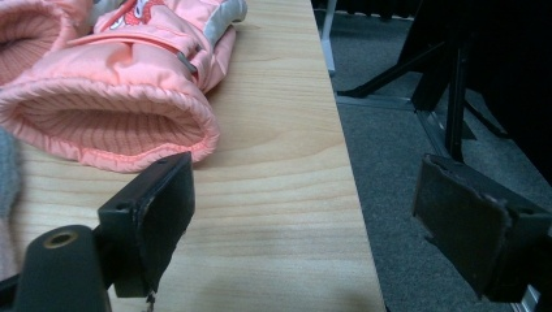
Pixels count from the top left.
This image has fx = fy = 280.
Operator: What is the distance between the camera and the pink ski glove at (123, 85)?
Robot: 111 millimetres.
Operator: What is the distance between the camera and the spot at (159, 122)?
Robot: 138 millimetres.
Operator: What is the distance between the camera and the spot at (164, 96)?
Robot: 114 millimetres.
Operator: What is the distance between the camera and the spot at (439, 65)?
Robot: 1103 millimetres.
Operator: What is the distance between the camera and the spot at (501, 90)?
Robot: 1130 millimetres.
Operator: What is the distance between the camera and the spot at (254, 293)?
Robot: 114 millimetres.
